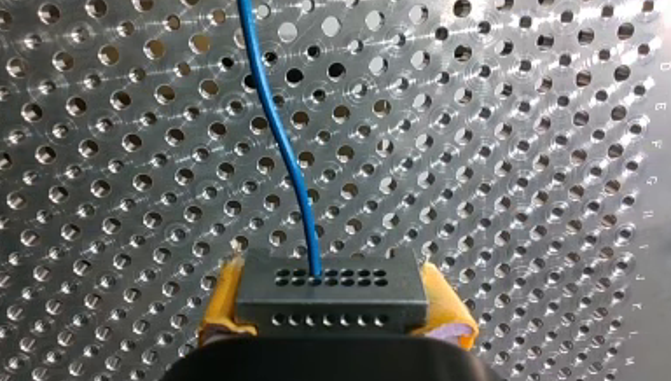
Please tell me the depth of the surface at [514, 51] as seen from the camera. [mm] 255 millimetres.
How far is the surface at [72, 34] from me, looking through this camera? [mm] 229 millimetres.
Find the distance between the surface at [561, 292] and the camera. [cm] 30.6 centimetres.
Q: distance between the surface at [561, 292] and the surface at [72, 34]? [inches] 11.3 inches.
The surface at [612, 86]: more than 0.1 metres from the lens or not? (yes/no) Yes.
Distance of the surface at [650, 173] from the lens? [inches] 11.3 inches.
